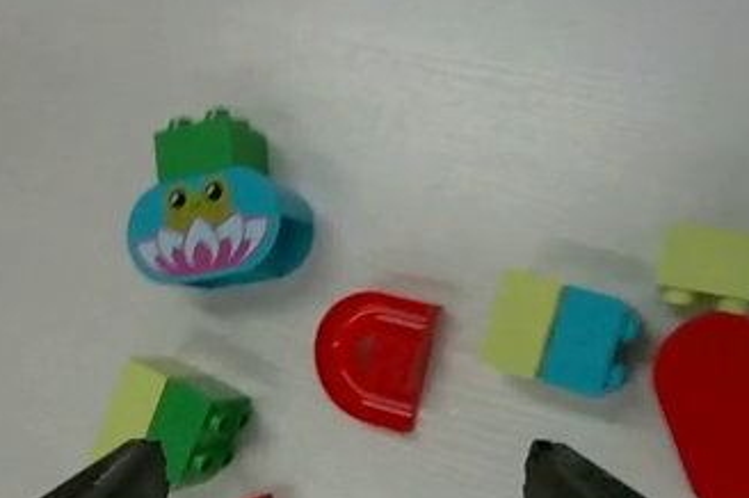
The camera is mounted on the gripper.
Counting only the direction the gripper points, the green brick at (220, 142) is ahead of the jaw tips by 181 millimetres.
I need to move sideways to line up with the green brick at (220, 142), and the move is 45 millimetres to the left.
